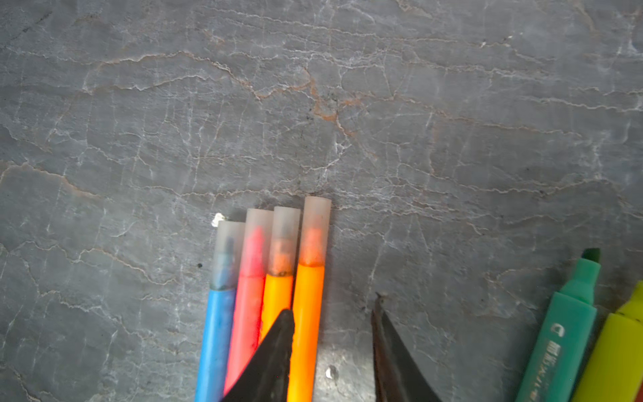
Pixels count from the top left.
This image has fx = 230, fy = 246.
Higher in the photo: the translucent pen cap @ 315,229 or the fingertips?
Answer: the translucent pen cap @ 315,229
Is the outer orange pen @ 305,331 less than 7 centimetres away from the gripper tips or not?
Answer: yes
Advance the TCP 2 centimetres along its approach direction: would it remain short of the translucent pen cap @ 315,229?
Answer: yes
